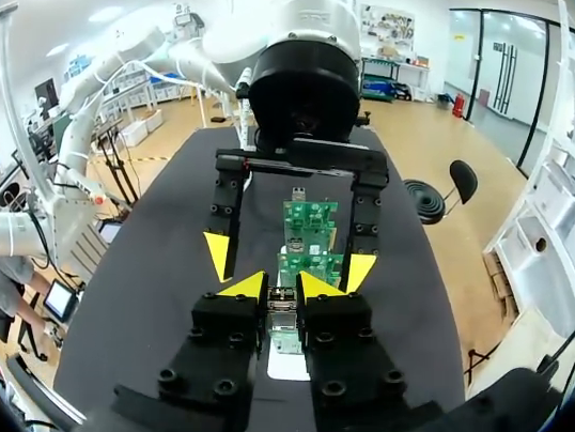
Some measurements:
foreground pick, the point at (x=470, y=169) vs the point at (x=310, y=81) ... the point at (x=310, y=81)
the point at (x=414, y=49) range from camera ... 106 inches
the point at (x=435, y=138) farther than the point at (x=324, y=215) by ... 77 inches
